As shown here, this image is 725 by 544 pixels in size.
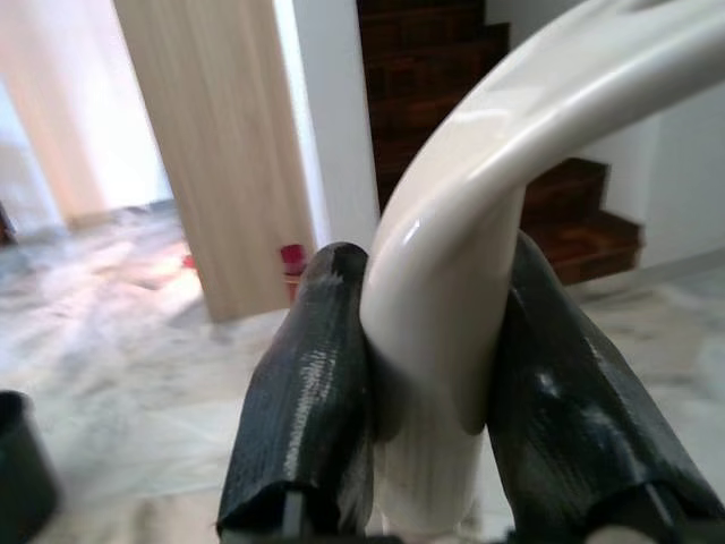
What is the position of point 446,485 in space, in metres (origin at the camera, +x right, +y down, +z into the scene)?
(0.016, 0.042, 0.086)

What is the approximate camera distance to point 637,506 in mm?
78

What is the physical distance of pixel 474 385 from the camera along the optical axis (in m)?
0.07

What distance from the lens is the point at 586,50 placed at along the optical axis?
7.9 centimetres

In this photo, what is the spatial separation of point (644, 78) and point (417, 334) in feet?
0.18

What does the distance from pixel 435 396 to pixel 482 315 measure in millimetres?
15

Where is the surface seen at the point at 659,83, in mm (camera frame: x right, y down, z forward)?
(47, -29, 72)

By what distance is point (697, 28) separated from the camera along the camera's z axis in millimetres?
66

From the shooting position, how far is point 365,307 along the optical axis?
6.6 centimetres

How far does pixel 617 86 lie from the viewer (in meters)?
0.07

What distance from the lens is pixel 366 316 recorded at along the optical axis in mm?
66

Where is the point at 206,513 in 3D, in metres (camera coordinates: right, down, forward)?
(-0.314, 0.511, 0.935)

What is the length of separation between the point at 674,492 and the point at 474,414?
0.132 ft

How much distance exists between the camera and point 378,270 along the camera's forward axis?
0.06 meters

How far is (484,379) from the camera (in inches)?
2.66

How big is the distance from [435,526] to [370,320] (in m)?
0.05
